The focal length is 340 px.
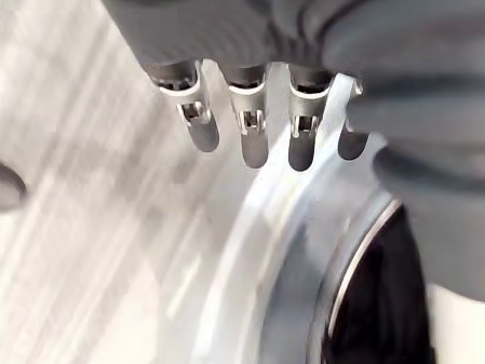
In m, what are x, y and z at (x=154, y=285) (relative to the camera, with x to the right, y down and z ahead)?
(-0.139, 0.168, 0.553)

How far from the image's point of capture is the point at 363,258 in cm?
24.6

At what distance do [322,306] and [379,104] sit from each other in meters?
0.210

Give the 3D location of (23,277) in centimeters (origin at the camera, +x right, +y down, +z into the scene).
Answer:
(-30.6, 13.7, 51.3)

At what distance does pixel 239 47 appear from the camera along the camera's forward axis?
8.3 centimetres

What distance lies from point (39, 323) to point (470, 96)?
627mm

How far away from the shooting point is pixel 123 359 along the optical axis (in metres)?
0.581

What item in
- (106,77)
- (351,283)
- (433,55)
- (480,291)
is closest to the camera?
(433,55)

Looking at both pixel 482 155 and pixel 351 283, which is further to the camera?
pixel 351 283

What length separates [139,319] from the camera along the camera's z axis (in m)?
0.565

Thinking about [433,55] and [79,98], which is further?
[79,98]

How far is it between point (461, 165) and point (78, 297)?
57.0cm

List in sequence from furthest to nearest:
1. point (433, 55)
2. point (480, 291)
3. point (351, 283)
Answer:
point (351, 283) → point (480, 291) → point (433, 55)

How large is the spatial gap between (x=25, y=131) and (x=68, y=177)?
0.070 m

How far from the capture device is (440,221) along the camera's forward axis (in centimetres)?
10.7

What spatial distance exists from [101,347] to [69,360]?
5.1 cm

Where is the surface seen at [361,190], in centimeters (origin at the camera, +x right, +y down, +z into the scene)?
(9.3, 0.6, 25.6)

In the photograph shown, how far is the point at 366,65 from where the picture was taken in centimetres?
6.9

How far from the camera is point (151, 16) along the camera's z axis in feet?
0.254

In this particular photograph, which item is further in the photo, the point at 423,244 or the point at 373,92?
the point at 423,244

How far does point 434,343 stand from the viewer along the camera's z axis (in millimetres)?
168

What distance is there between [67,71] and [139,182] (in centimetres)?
15.6

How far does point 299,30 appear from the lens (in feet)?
0.236
